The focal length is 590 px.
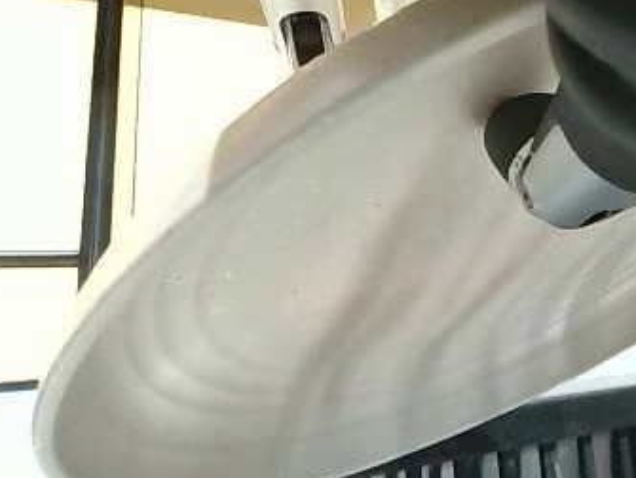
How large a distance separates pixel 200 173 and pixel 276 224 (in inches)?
1.10

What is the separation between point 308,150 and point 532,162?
0.039m

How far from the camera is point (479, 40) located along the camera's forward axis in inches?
3.36

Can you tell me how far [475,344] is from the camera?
216 millimetres

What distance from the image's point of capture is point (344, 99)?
9.4 cm

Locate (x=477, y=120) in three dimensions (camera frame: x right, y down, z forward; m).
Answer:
(0.033, -0.025, 0.120)

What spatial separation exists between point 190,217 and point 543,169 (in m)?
0.061

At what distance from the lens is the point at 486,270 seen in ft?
0.570

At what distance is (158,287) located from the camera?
12.9 centimetres

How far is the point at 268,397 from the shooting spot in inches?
7.42

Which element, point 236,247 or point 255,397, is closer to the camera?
point 236,247

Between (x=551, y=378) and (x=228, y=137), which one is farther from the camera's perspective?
(x=551, y=378)

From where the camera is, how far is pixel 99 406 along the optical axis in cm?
14.6

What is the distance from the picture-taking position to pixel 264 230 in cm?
13.2

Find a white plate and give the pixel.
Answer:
(352, 349)

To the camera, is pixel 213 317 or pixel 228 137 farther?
pixel 213 317

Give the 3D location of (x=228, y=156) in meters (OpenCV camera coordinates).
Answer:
(-0.014, -0.014, 0.105)

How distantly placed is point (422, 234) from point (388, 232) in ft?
0.034
